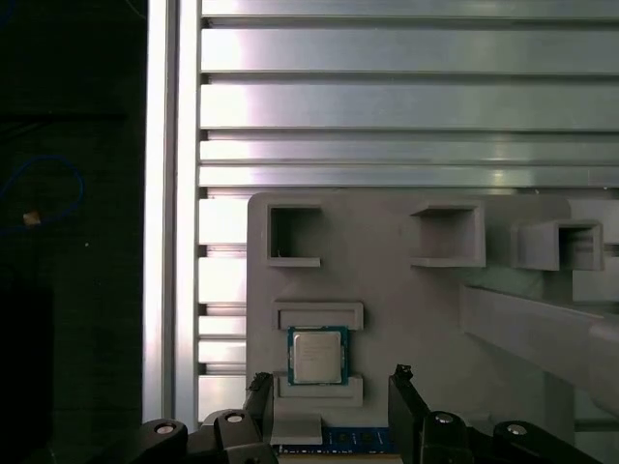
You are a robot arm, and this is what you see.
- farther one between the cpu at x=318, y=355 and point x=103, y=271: point x=103, y=271
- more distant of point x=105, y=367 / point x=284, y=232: point x=105, y=367
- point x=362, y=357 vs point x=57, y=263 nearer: point x=362, y=357
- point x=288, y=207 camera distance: 22.1cm
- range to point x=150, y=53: 26.5cm
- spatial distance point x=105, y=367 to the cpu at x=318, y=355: 109.5cm
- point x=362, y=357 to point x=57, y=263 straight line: 116.2cm
